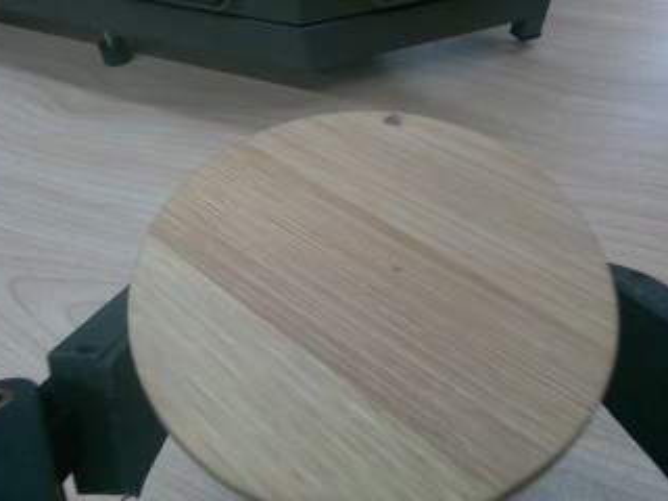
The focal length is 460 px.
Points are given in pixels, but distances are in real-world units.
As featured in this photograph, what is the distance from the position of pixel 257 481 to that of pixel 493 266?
4.0cm

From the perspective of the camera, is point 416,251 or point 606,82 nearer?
point 416,251

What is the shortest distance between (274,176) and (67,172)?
0.17m

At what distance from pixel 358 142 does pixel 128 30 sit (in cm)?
21.4

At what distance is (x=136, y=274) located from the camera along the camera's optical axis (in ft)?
0.18

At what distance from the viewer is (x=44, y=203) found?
0.19 m

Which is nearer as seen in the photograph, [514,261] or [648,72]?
[514,261]

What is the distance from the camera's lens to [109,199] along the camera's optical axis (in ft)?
0.63

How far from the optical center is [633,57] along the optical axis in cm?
23.6

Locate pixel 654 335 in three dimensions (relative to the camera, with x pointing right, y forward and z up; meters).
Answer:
(0.052, 0.072, -0.014)

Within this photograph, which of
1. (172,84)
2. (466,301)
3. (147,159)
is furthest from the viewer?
(172,84)

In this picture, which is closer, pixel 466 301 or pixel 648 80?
pixel 466 301

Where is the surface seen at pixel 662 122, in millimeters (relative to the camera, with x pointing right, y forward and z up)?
(152, 204, 59)

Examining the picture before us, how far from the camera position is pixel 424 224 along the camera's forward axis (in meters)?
0.07

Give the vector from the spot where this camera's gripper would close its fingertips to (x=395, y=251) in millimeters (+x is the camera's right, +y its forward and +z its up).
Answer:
(-3, -48, 6)

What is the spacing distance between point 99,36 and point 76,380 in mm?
278

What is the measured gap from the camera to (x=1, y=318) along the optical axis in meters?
0.16

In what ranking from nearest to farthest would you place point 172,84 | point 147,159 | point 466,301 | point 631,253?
point 466,301 → point 631,253 → point 147,159 → point 172,84

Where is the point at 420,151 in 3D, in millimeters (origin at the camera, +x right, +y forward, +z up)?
(15, 76, 17)

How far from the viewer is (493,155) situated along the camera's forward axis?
0.07 meters

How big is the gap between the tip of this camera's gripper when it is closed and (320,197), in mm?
46

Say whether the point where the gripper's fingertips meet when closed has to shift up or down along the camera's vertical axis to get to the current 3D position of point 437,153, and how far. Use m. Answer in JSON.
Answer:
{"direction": "up", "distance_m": 0.023}

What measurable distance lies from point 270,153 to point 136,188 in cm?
13.9

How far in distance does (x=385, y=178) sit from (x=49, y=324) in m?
0.14

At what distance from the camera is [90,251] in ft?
0.58

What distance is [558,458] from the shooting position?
0.05 m

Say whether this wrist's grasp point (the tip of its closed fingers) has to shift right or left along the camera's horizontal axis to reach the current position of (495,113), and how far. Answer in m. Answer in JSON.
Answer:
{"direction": "right", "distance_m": 0.065}
